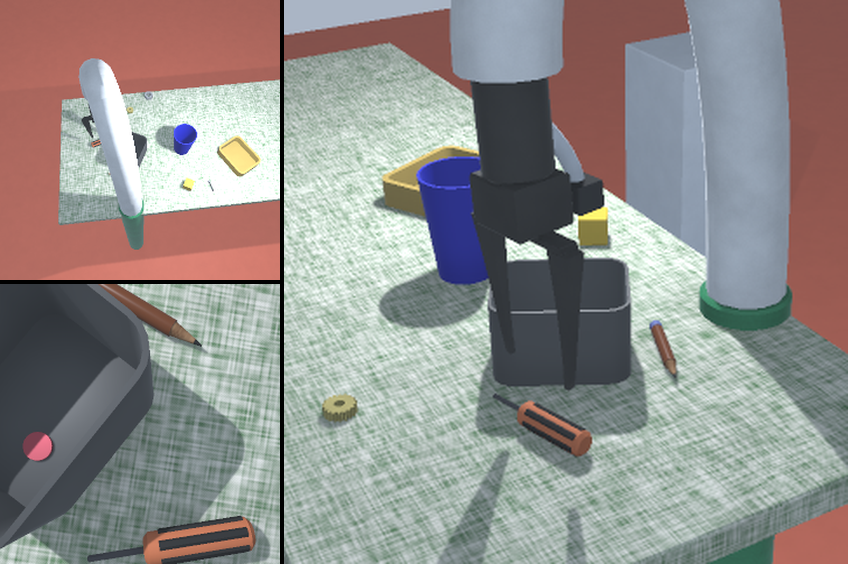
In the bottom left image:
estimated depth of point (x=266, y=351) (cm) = 18.6
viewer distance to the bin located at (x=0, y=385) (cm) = 19.4
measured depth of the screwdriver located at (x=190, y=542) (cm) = 15.0
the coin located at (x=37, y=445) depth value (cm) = 18.4
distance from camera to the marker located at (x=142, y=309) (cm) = 18.5
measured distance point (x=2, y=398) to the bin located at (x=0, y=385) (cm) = 0.9
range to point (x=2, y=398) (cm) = 19.3
